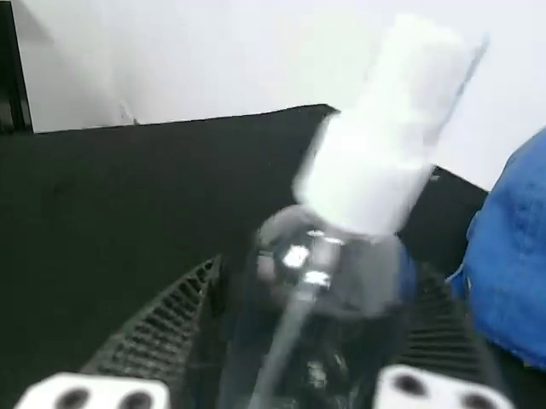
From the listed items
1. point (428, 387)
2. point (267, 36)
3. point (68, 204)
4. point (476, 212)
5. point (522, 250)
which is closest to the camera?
point (428, 387)

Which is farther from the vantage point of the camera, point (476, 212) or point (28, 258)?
point (476, 212)

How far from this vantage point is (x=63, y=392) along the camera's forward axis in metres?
0.07

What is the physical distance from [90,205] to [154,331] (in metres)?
0.16

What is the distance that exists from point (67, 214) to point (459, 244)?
25.0 cm

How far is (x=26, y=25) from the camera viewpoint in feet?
4.21

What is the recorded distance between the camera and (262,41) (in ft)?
1.83

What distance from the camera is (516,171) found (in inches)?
7.72

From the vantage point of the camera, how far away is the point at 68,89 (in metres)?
1.36

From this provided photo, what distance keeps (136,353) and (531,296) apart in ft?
0.52

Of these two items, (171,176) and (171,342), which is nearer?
(171,342)

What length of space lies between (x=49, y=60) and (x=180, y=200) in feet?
4.52

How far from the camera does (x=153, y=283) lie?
18.7cm

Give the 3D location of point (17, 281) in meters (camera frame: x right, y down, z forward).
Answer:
(-0.116, 0.038, 0.180)

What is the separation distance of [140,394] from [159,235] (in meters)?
0.15

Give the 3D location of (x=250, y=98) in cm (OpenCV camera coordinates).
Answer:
(-2.8, -16.1, 61.8)

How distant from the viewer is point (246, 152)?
30.3cm

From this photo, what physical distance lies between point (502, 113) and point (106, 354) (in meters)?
0.37

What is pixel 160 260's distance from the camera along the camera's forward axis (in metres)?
0.20

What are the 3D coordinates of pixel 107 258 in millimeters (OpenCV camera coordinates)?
(-81, 30, 196)

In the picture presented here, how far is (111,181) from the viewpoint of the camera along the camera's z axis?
0.820 ft

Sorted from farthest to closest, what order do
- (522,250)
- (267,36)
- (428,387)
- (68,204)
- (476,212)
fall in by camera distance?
(267,36), (476,212), (68,204), (522,250), (428,387)

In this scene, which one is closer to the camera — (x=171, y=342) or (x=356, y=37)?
(x=171, y=342)
